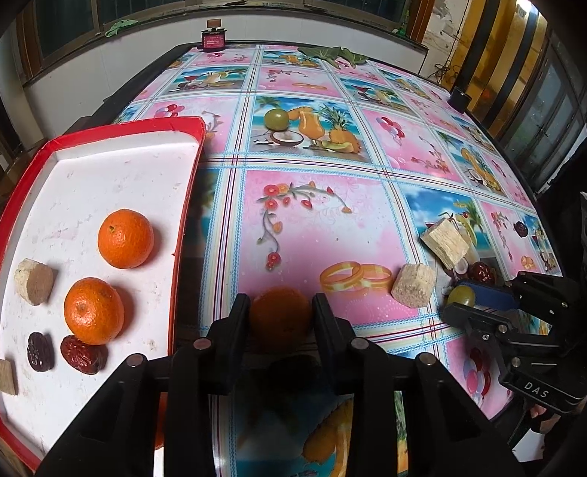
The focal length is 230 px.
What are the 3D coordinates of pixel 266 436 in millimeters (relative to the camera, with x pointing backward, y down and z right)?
(-89, 106, -12)

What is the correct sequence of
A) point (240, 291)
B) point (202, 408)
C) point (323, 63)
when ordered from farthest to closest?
1. point (323, 63)
2. point (240, 291)
3. point (202, 408)

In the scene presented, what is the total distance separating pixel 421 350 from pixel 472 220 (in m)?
0.174

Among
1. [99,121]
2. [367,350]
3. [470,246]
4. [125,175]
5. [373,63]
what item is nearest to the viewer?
[367,350]

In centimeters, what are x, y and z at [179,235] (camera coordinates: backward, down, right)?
(-11.1, -0.2, -6.0)

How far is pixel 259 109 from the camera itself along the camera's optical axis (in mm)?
244

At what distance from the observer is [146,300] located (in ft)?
0.366

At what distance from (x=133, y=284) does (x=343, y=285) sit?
133mm

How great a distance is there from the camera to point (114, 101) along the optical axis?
0.244 meters

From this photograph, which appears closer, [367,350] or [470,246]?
[367,350]

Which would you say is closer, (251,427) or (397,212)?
(251,427)

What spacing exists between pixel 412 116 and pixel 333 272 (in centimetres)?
33.4

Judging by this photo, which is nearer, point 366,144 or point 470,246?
point 470,246

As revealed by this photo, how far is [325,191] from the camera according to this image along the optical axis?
0.610ft

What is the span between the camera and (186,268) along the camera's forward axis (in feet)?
0.443

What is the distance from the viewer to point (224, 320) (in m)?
0.094

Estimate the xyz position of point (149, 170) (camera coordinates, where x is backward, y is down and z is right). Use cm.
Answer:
(-16.3, -5.9, -12.2)

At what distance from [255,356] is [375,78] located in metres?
0.555

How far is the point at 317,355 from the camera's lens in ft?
0.388

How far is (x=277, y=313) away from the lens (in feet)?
0.335

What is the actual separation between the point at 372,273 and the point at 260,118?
0.202 metres

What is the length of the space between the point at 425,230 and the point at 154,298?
21.4 centimetres

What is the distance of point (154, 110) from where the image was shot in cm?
22.9
